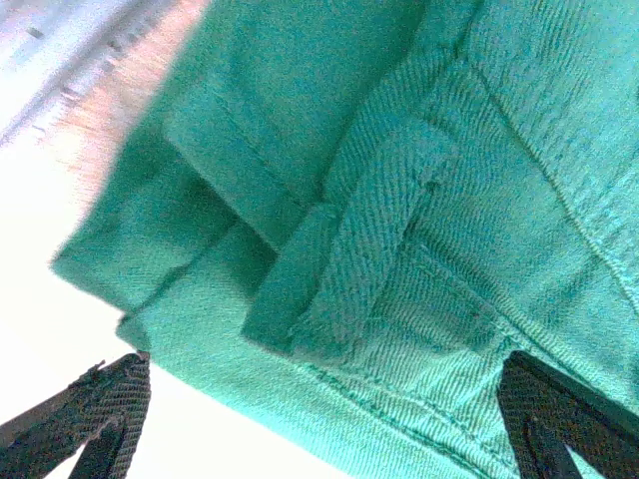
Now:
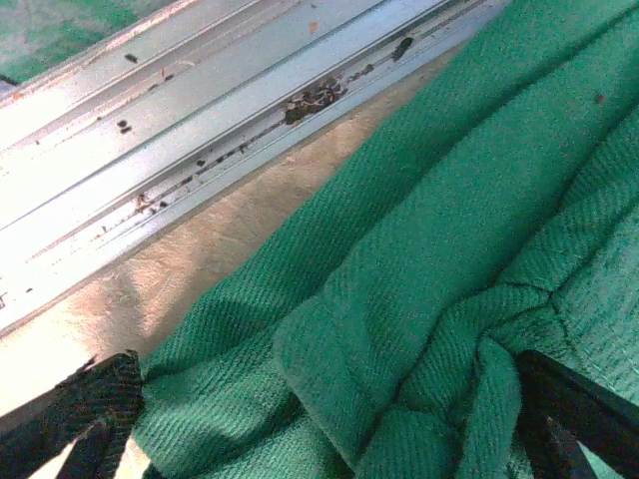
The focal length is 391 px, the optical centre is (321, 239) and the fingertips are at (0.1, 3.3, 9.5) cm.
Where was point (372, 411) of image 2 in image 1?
[296, 204]
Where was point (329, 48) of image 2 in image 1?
out of view
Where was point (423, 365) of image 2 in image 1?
[338, 156]
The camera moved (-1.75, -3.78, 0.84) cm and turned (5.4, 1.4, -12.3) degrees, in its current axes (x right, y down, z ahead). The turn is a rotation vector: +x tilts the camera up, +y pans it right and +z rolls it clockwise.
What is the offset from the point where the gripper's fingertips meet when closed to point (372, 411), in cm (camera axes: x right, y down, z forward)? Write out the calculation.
Match in image 1: (296, 204)
Lens distortion: small
With the camera's turn undone = (296, 204) rotated by (-5.4, -1.4, 12.3) degrees = (291, 235)
Parallax in y = 235 - 411 = -176 px
Pixels from centre = 235 - 239 = -4 px
Depth = (focal length * move down - pixels from centre * move ahead) / parallax = (391 * (-3.78) - (-4) * 0.84) / (-176) = (-1477.98 - (-3.36)) / (-176) = -1474.62 / (-176) = 8.4 cm
Right of the camera = (x - centre x) * depth / focal length = (372 - 321) * 8.4 / 391 = 1.1 cm
Down from the camera = (y - centre y) * depth / focal length = (411 - 239) * 8.4 / 391 = 3.7 cm
Offset = (right, down, depth) - fingertips = (1.1, 3.7, 8.4) - (0.1, 3.3, 9.5) = (1.0, 0.4, -1.1) cm
Between the fingers? yes
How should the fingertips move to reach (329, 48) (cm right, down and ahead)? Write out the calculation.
Match in image 1: out of view, so can't triangulate
Estimated depth ≈ 12.1 cm
Right of the camera = (x - centre x) * depth / focal length = (329 - 321) * 12.1 / 391 = 0.2 cm
Down from the camera = (y - centre y) * depth / focal length = (48 - 239) * 12.1 / 391 = -5.9 cm
Offset = (right, down, depth) - fingertips = (0.2, -5.9, 12.1) - (0.1, 3.3, 9.5) = (0.1, -9.2, 2.6) cm
Between the fingers? no
